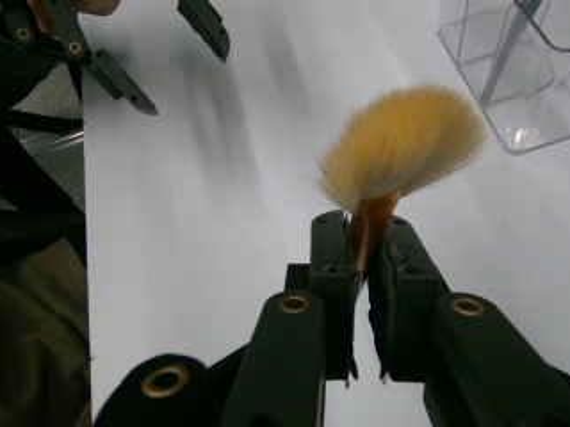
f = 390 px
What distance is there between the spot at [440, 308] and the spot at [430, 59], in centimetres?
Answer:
26.8 cm.
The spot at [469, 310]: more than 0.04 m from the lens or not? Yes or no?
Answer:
Yes.
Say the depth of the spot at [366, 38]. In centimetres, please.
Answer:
31.0 cm.
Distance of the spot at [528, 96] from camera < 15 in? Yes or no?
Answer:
Yes.
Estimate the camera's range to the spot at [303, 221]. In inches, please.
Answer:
10.1 in.
